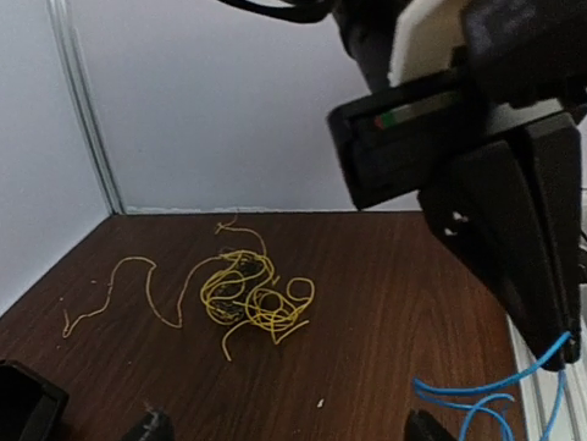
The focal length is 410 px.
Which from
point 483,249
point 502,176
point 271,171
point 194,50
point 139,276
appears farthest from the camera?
point 271,171

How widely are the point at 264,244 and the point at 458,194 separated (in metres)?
0.50

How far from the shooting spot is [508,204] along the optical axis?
107 mm

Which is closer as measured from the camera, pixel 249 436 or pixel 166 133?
pixel 249 436

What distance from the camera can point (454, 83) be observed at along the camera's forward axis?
0.12 m

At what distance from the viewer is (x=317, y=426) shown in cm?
32.6

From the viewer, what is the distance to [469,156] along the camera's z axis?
108 millimetres

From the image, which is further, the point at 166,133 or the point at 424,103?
the point at 166,133

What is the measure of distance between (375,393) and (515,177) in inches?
11.61

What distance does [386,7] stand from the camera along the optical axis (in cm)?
14.2

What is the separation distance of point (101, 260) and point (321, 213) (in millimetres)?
376

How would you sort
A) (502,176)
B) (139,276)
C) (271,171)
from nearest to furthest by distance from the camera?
(502,176)
(139,276)
(271,171)

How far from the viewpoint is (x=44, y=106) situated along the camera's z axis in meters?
0.66

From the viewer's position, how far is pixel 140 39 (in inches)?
25.88

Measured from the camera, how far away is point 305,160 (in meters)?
0.70

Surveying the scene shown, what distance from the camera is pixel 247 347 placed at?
0.43 m

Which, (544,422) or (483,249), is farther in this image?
(544,422)

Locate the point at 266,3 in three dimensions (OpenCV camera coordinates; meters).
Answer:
(-0.040, -0.335, 0.574)

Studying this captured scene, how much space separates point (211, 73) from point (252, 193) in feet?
0.76

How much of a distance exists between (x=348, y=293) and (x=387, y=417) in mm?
178

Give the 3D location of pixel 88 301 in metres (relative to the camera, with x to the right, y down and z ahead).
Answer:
(-0.299, 0.118, 0.542)

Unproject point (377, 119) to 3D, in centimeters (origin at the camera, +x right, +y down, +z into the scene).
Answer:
(2.5, -3.0, 11.8)

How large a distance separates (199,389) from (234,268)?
15.2 cm
